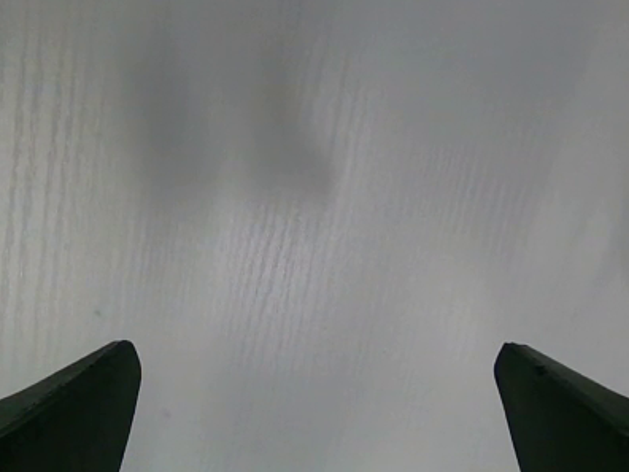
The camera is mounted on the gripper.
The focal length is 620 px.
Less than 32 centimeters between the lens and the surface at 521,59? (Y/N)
Y
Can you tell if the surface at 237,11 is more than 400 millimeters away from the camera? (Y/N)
N
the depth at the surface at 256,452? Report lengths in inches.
10.5 inches
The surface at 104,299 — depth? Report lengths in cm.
23.2 centimeters
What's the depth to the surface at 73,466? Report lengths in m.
0.110 meters
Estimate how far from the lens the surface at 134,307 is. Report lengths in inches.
9.3 inches
